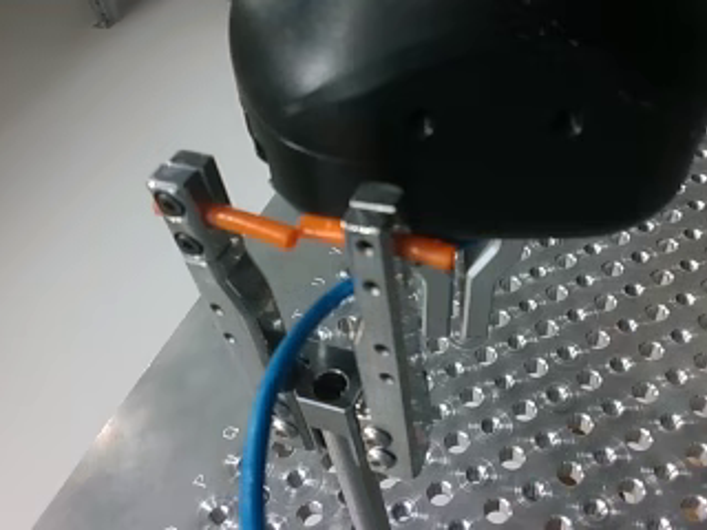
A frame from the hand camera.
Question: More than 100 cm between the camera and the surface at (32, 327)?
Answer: Yes.

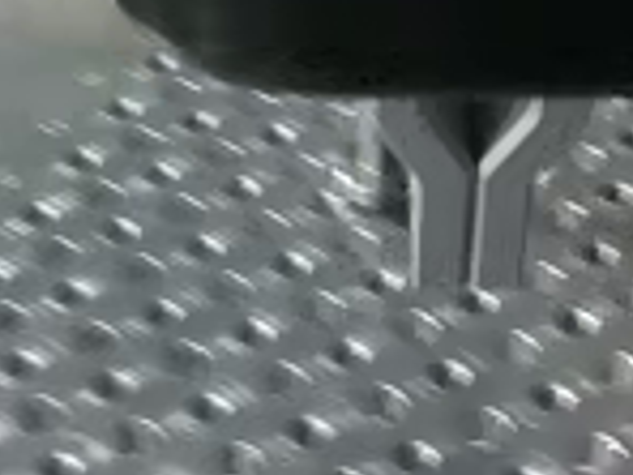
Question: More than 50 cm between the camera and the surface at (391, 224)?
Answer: No.

